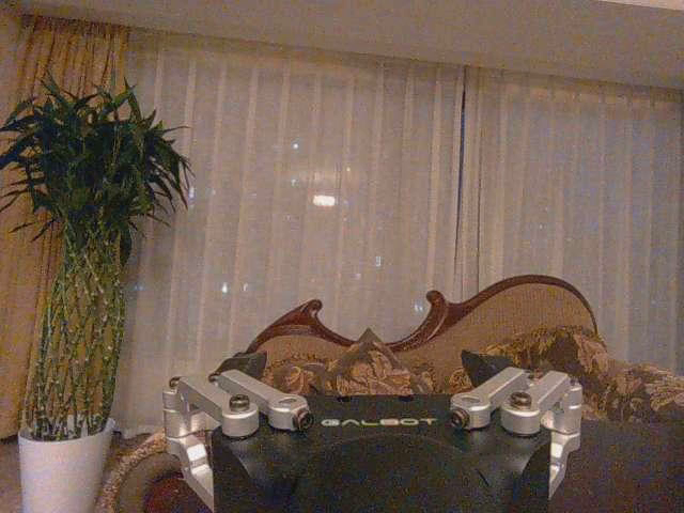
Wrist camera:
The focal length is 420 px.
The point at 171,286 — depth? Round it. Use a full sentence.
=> The distance from the camera to the point at 171,286 is 8 ft.
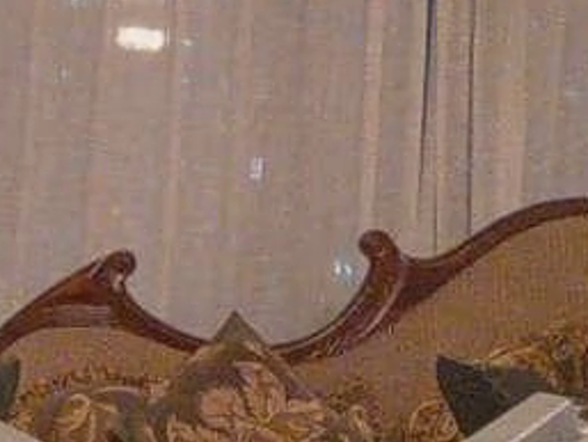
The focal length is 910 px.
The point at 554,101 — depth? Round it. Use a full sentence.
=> The distance from the camera to the point at 554,101 is 9 ft.
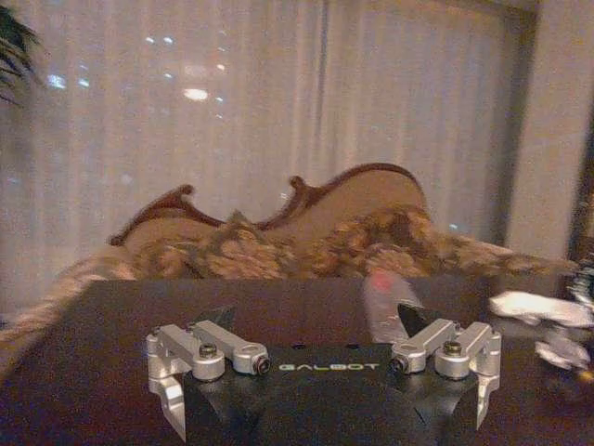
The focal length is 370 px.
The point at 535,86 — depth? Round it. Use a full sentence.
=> The distance from the camera to the point at 535,86 is 8 ft.
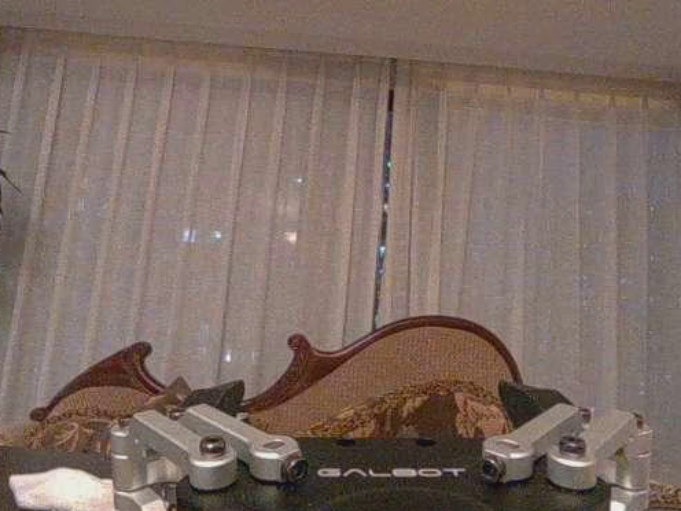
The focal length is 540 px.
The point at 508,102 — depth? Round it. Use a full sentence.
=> The distance from the camera to the point at 508,102 is 9 ft.
